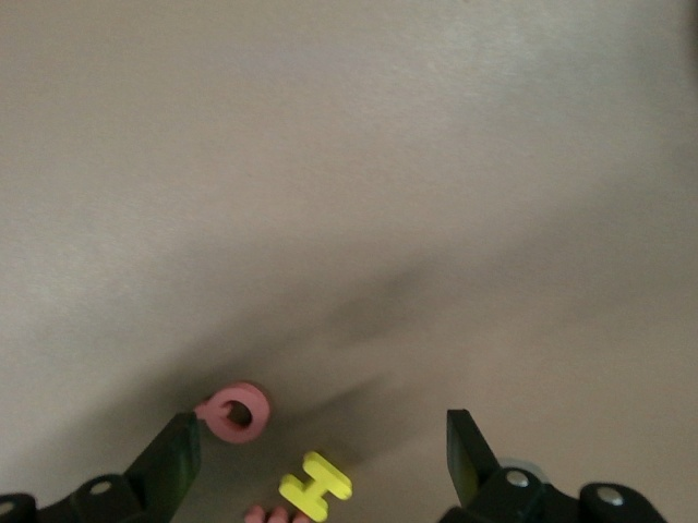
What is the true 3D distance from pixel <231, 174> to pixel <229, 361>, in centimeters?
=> About 9.9 cm.
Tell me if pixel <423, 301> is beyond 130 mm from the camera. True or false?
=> true
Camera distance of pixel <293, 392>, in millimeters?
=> The camera is 230 mm from pixel <293, 392>.
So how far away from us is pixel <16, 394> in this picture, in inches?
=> It's about 9.2 in away.
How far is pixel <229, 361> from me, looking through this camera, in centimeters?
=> I'd estimate 22.7 cm.
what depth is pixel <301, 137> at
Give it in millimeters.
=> Estimated at 205 mm.
